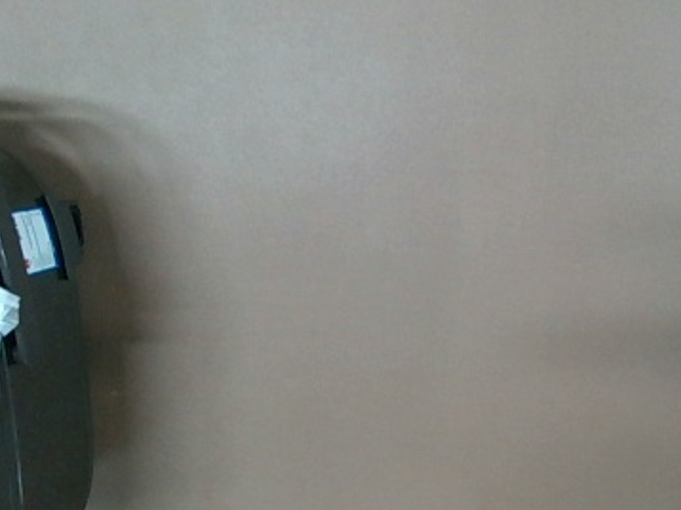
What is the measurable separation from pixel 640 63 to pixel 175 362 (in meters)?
0.45

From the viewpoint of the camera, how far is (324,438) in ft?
2.07

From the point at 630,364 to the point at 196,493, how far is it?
39.2 cm

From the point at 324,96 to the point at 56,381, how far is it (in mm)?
298

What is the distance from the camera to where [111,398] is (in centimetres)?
66.4

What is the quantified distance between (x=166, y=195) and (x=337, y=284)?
15.8 centimetres

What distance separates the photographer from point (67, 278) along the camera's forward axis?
601 mm

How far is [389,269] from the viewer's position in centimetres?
60.0

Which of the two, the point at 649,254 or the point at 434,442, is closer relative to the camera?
the point at 649,254

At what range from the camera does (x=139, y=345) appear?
2.139ft

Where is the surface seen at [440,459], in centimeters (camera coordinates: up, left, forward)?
(-17.4, -8.5, 61.4)

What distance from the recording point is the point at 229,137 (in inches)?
24.08

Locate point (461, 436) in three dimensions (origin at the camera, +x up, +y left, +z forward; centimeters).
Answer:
(-15.3, -10.2, 60.7)

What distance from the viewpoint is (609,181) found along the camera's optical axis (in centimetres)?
55.7

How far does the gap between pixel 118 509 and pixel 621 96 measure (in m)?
0.56

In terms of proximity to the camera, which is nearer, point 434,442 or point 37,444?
point 37,444

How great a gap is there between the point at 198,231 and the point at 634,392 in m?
0.38

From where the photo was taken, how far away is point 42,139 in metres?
0.64

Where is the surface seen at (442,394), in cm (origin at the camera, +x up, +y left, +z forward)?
(-11.7, -8.5, 60.5)

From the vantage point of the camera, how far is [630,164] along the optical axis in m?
0.55
